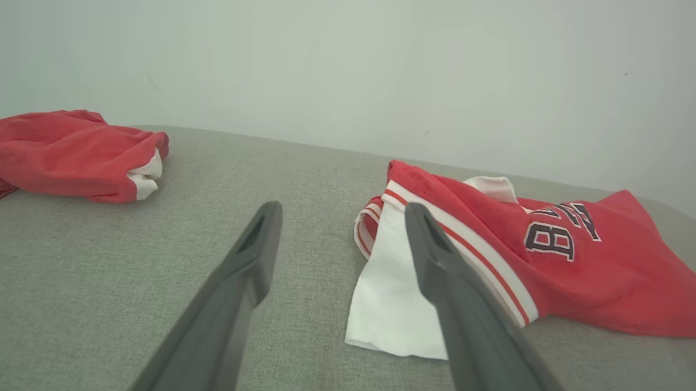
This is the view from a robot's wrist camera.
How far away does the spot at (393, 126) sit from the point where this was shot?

~67.2 cm

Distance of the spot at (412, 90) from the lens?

~63.5 cm

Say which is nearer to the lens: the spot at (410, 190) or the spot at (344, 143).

the spot at (410, 190)

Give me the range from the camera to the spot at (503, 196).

~24.2 cm

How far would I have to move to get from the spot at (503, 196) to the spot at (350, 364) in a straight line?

~16.4 cm

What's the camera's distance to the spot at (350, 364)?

~20.3 cm

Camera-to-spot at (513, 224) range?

~22.8 cm

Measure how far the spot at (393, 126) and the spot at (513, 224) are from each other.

~47.6 cm

